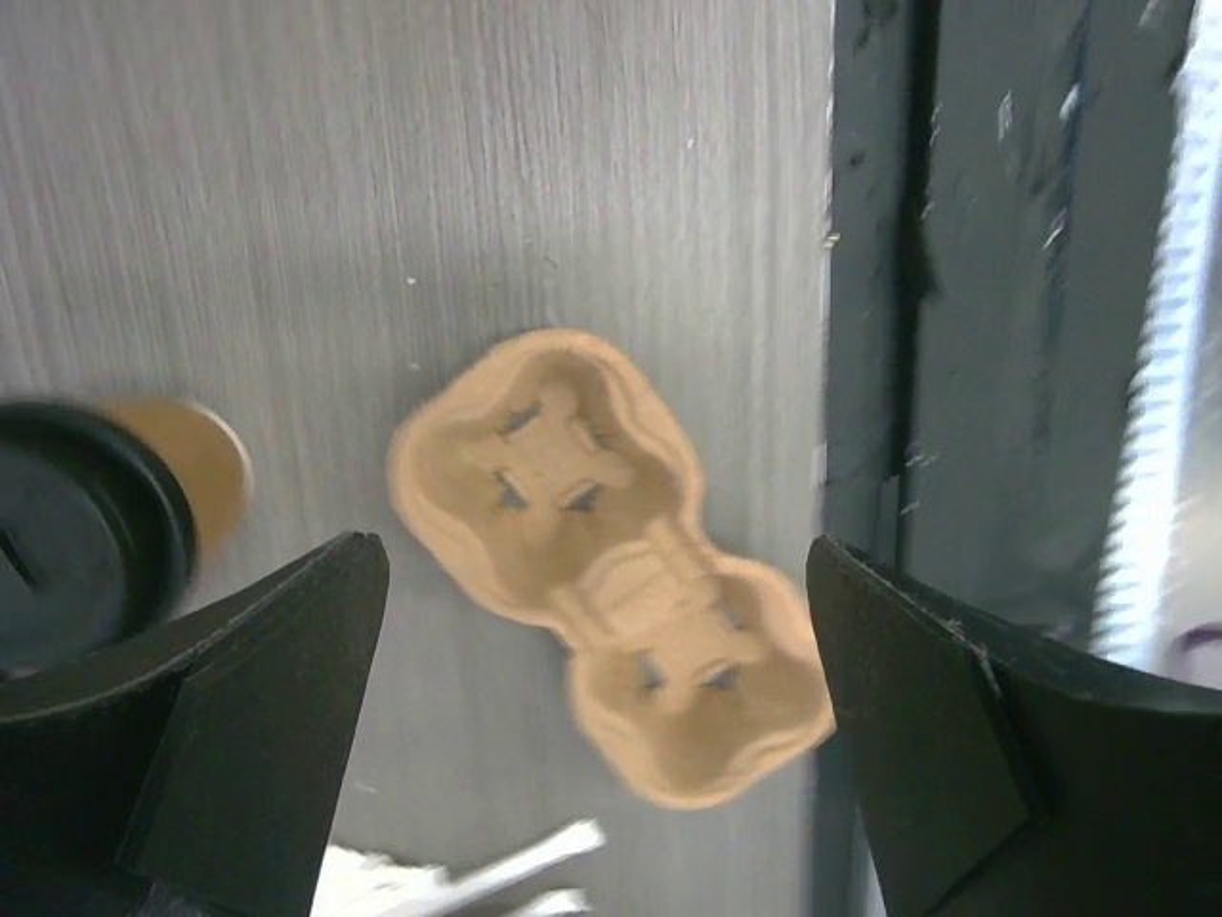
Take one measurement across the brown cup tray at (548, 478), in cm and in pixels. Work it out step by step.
True size ~ 21.0 cm
Edges: (463, 373), (778, 767)
Size in pixels = sqrt((778 - 463)**2 + (767 - 373)**2) = 504 px
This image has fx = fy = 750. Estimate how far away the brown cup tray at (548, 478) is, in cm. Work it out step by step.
Depth = focal length * true size / size in pixels = 750 * 21.0 / 504 = 31.2 cm
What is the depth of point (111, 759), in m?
0.068
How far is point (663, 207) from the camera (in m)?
0.305
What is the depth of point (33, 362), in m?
0.300
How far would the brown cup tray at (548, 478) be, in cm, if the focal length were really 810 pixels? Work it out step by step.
Depth = focal length * true size / size in pixels = 810 * 21.0 / 504 = 33.8 cm
